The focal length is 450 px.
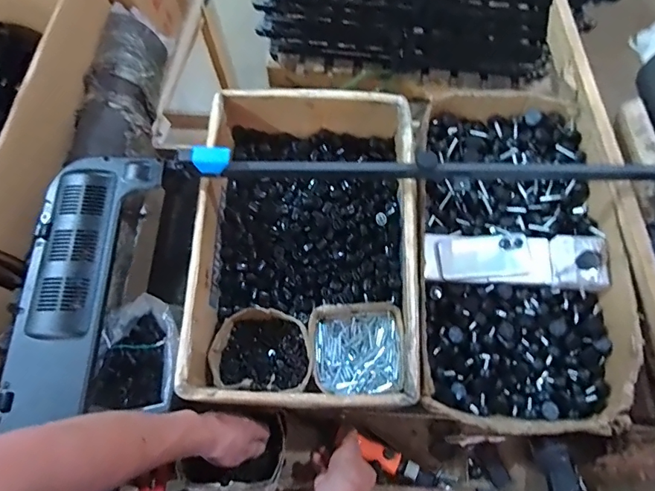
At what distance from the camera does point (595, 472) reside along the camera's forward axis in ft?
2.509

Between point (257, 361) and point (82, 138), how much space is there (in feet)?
1.571

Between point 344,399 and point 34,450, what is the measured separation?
0.369m

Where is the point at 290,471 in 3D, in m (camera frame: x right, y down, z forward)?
(-0.063, 0.391, 0.788)

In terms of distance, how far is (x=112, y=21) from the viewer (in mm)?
845

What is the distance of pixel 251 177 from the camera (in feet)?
2.835

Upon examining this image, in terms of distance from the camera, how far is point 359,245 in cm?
82.2

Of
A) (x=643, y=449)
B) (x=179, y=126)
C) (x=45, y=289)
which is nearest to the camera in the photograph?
(x=45, y=289)

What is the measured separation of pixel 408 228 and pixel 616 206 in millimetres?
354

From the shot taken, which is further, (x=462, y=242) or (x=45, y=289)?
(x=462, y=242)

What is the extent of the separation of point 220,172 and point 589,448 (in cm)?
76.7

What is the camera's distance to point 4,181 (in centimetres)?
68.6

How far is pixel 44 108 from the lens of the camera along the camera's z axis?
29.09 inches

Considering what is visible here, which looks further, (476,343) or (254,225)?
(254,225)

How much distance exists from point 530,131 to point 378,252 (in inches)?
15.01

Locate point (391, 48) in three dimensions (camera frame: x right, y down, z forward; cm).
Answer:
(23.3, -71.8, 165.0)

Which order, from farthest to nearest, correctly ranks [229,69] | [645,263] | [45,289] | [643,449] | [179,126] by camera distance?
[229,69] → [179,126] → [643,449] → [645,263] → [45,289]

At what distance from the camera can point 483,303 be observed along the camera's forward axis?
773 millimetres

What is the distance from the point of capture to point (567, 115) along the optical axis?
2.701 feet

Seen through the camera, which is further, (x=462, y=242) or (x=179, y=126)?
(x=179, y=126)

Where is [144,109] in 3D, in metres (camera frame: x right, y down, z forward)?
(-0.326, -0.243, 0.820)

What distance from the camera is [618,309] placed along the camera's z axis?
71.8 cm

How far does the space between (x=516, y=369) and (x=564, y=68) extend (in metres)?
0.568
